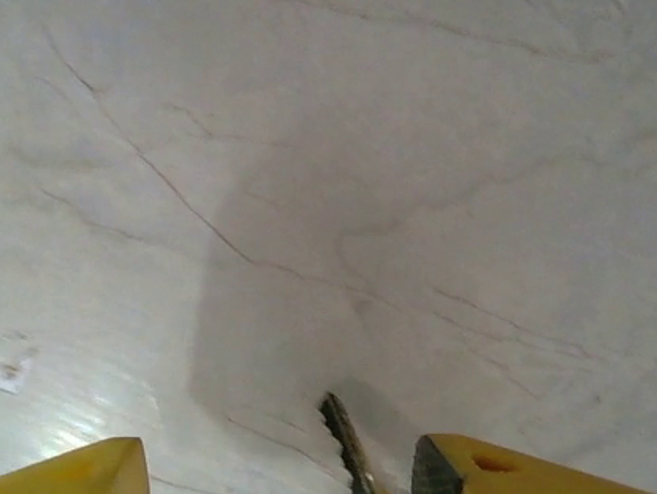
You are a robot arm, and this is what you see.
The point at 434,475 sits 8.8 centimeters from the camera.
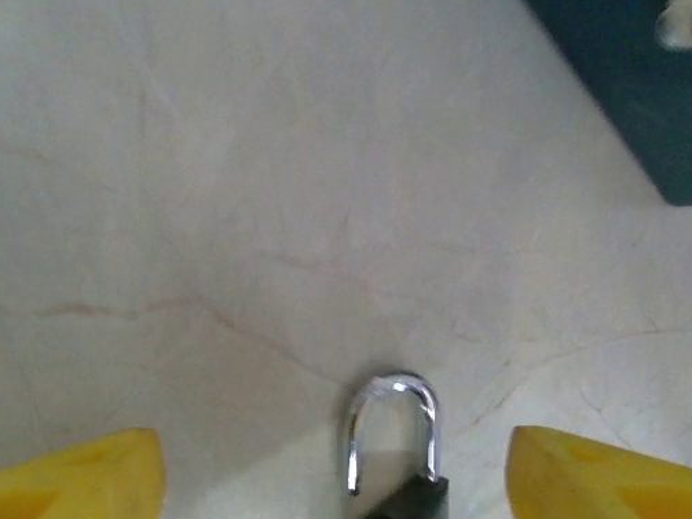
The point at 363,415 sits 13.0 centimeters from the camera.
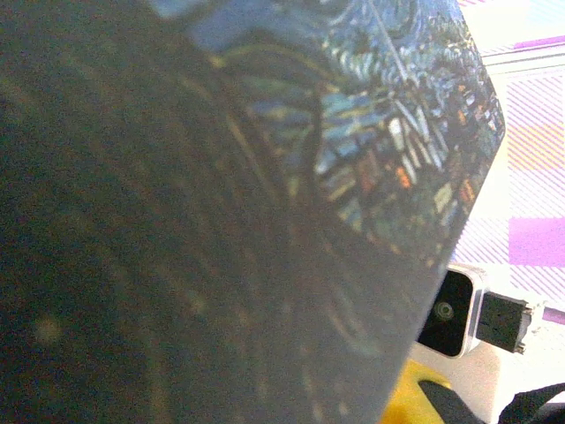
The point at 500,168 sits 65.6 centimeters from the camera.
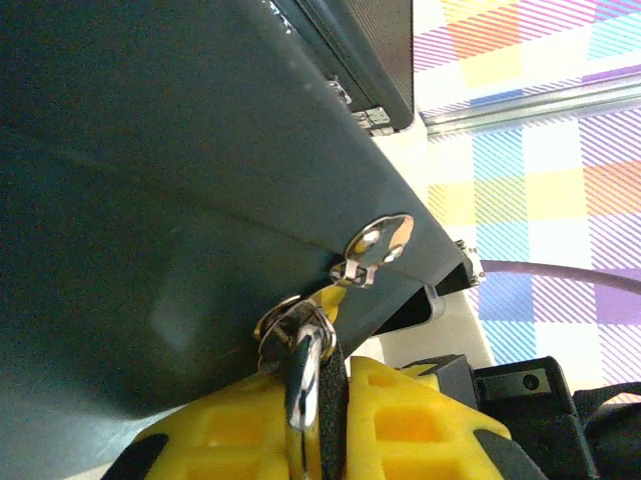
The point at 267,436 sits 6.1 centimeters from the camera.
